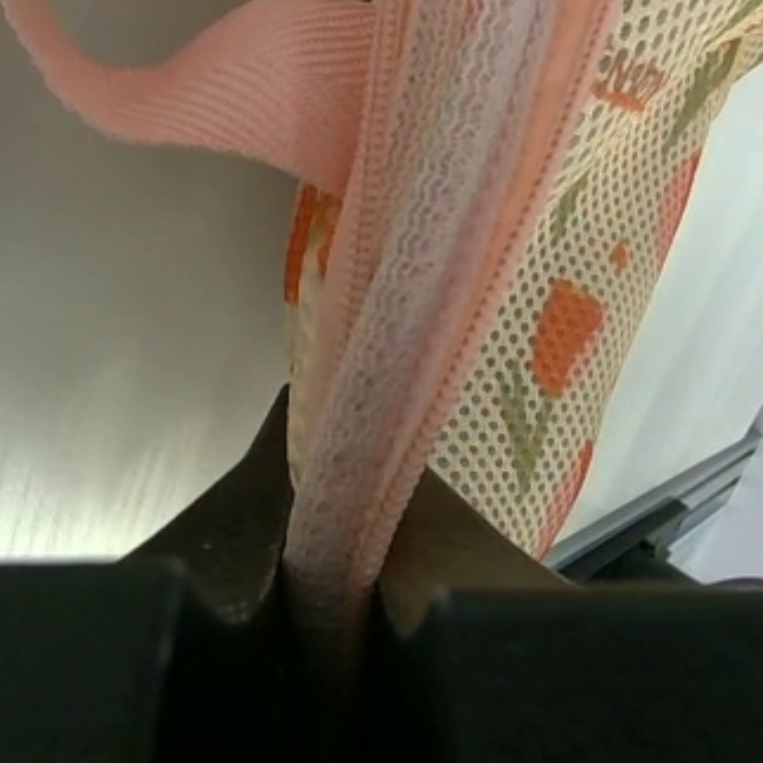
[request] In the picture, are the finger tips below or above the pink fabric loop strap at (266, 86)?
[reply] Below
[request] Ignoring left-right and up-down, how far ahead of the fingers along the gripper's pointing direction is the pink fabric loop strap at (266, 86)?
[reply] 0.7 cm
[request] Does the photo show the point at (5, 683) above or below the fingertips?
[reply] Below
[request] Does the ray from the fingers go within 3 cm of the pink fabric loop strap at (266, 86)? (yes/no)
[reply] No
